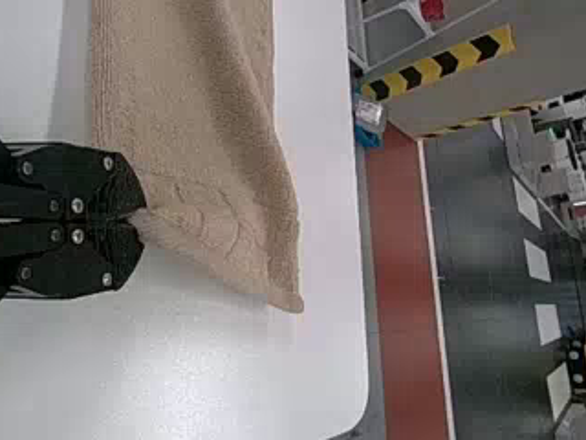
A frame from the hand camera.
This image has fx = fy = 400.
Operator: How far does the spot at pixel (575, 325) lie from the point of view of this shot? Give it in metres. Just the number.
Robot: 8.76
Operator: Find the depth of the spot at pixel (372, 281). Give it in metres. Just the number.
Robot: 2.10
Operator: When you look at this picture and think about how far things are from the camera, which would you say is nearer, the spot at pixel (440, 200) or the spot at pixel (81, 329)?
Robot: spot at pixel (81, 329)
